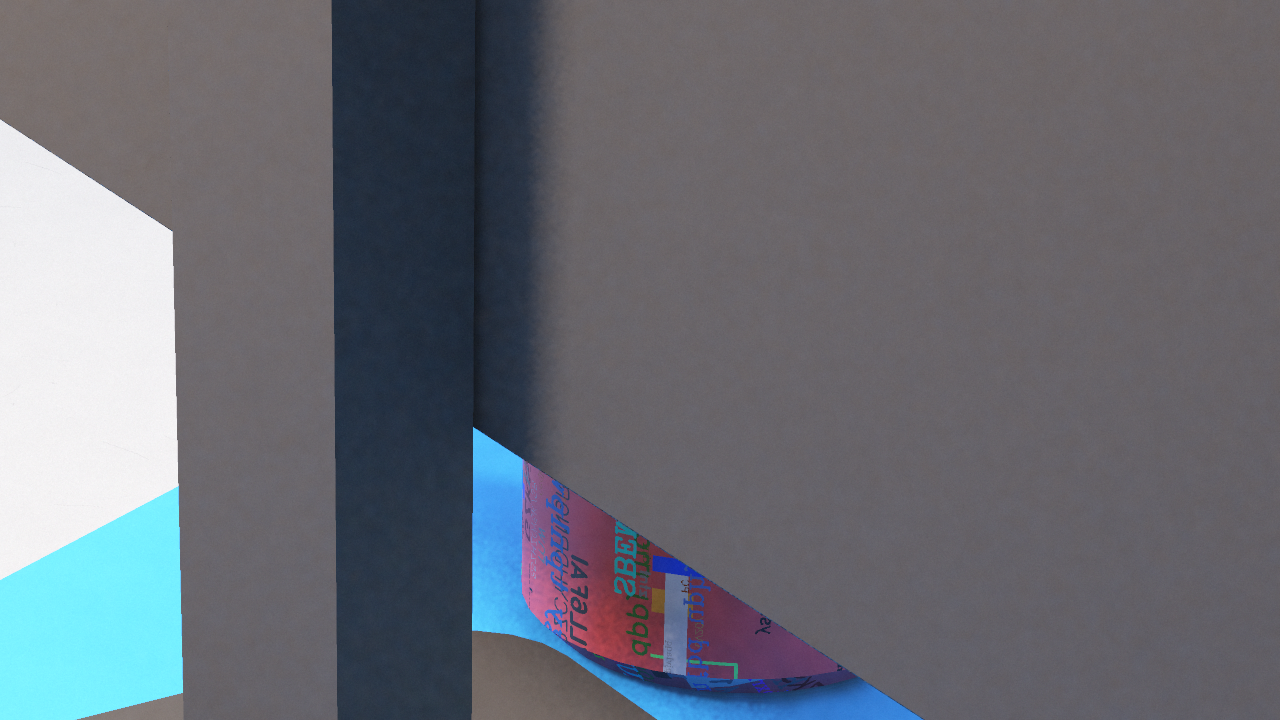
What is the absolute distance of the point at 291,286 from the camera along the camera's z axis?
659 mm

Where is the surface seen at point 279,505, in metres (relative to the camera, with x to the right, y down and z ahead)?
(-0.058, 0.023, 0.678)

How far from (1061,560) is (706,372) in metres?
0.083

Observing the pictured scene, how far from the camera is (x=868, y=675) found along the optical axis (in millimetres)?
589

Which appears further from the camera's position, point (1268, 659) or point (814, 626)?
point (814, 626)

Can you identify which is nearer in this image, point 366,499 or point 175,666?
point 366,499

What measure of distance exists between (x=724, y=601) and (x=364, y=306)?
202mm

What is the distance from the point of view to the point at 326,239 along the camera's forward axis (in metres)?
0.646

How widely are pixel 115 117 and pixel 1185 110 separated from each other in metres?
0.307

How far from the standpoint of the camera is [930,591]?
1.876 ft

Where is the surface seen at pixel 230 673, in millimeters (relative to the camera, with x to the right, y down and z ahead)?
(-69, 53, 706)

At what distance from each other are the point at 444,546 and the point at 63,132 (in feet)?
0.509

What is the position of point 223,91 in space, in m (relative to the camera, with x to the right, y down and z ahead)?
(-0.066, -0.043, 0.667)

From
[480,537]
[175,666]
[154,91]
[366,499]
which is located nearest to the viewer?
[366,499]

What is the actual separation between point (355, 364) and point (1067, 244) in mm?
158

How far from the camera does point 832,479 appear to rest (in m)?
0.587

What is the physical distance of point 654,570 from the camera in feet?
2.748

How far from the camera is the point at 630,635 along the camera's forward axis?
845mm

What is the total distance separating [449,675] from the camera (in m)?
0.684

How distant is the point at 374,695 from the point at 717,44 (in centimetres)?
14.1

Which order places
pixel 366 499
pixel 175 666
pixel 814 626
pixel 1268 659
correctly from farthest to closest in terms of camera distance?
pixel 175 666 → pixel 366 499 → pixel 814 626 → pixel 1268 659

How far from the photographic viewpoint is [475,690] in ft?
2.712

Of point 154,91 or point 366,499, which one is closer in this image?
point 366,499
